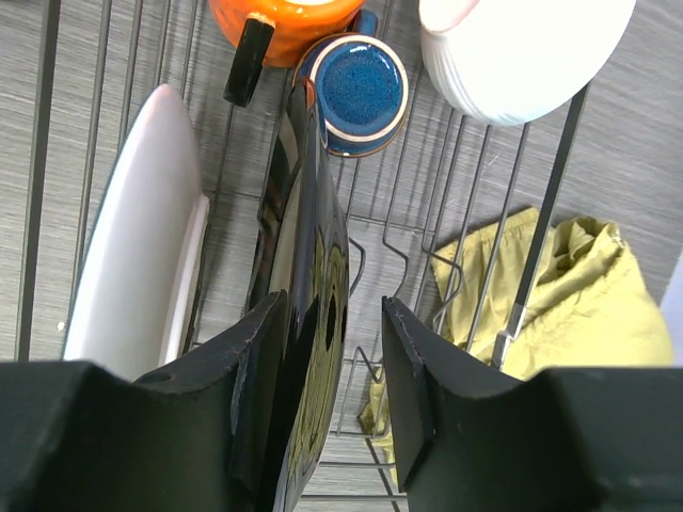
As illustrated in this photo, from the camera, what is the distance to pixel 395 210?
0.325 metres

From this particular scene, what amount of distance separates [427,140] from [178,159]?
0.703ft

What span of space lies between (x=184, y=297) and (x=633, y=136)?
39.9cm

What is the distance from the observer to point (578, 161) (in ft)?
1.173

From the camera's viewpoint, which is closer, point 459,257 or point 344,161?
point 344,161

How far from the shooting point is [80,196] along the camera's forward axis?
0.906ft

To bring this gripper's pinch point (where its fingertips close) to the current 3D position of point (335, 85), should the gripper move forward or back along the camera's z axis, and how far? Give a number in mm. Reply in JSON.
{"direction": "forward", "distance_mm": 50}

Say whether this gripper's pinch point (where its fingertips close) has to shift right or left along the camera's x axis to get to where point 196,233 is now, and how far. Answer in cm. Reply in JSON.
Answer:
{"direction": "left", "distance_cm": 5.7}

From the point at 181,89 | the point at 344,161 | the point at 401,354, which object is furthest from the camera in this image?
the point at 344,161

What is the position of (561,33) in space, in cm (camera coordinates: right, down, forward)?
(10.5, -10.7, 19.9)

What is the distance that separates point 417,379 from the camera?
7.9 centimetres

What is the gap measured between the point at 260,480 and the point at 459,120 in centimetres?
29.8

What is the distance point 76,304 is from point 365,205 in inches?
9.26

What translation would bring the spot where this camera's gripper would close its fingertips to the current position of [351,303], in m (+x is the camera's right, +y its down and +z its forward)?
(0.009, 0.020, 0.182)

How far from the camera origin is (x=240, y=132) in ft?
0.948

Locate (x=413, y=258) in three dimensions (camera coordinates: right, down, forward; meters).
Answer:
(0.057, 0.003, 0.337)

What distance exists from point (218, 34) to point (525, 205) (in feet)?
0.888

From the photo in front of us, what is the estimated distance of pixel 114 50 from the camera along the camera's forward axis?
264 millimetres

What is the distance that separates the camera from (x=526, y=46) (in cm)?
20.6

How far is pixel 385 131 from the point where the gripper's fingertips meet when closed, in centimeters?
10.2

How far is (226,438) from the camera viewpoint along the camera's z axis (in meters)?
0.067

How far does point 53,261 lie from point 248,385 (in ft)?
0.877

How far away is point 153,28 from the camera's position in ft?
0.874

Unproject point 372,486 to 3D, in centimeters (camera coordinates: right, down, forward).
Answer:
(2.7, 21.0, 37.7)

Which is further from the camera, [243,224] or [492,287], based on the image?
[492,287]

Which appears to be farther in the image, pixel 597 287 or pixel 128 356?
pixel 597 287

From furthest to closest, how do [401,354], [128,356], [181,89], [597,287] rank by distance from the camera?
[597,287]
[181,89]
[128,356]
[401,354]
